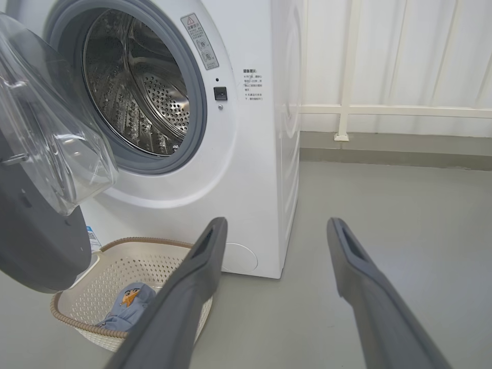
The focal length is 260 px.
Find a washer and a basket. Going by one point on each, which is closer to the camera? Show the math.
Washer: at (210, 167), depth ≈ 50.2 cm
Basket: at (138, 259), depth ≈ 62.4 cm
Compare the depths: 50.2 < 62.4
Answer: washer
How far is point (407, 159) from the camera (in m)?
1.13
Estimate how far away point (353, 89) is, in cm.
117.3
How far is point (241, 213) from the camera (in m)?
0.53
